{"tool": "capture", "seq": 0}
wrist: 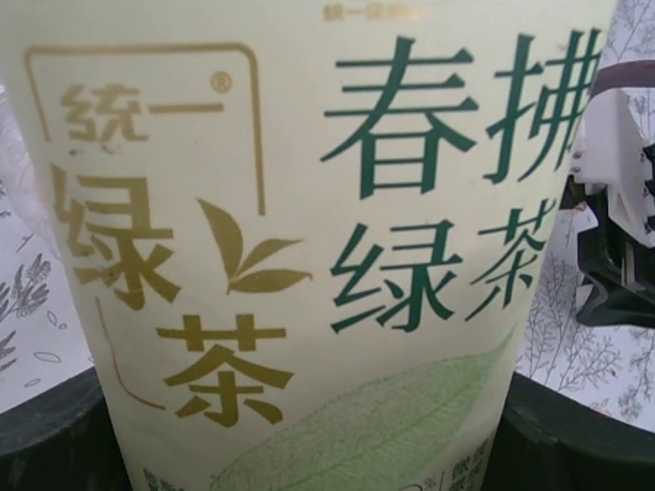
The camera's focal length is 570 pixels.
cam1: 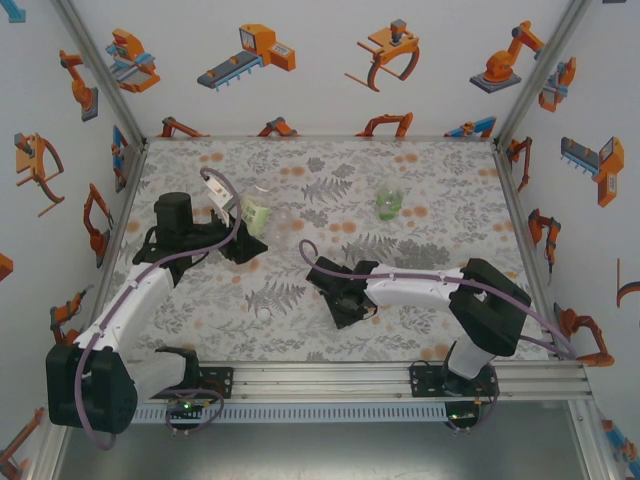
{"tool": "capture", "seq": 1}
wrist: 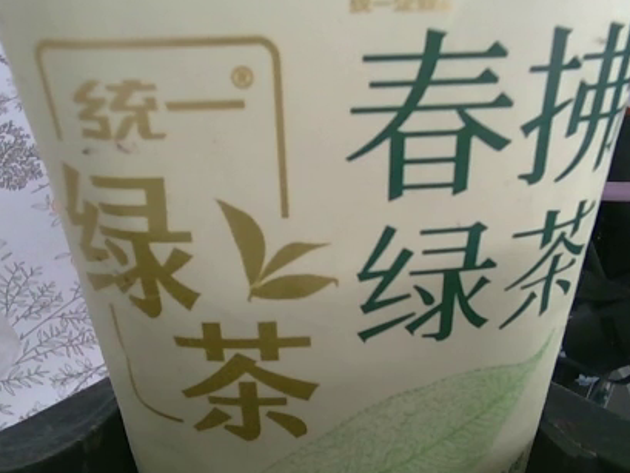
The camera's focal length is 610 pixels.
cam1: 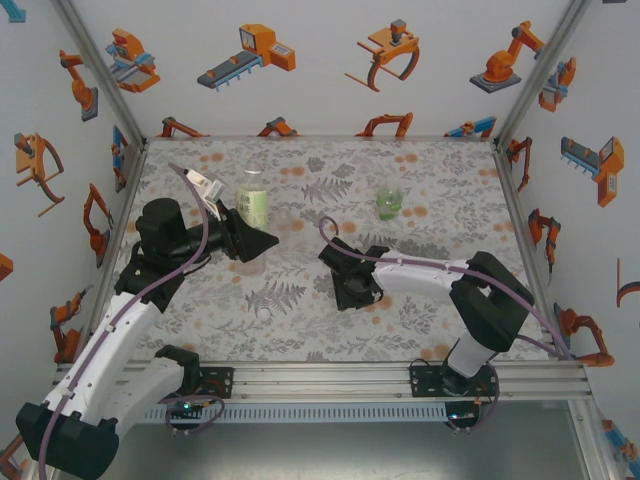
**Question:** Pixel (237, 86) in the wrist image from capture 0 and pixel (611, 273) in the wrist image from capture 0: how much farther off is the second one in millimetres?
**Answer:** 228

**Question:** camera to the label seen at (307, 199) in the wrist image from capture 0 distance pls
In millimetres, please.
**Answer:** 55

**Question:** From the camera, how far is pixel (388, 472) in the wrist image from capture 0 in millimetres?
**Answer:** 74

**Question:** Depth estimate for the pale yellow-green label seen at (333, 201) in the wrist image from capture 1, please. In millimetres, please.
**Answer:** 53

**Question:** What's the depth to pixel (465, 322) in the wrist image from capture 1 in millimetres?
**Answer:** 62

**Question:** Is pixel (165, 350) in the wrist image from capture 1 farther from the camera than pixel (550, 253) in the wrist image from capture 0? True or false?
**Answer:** false

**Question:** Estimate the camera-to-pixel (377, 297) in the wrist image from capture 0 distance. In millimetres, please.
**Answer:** 61

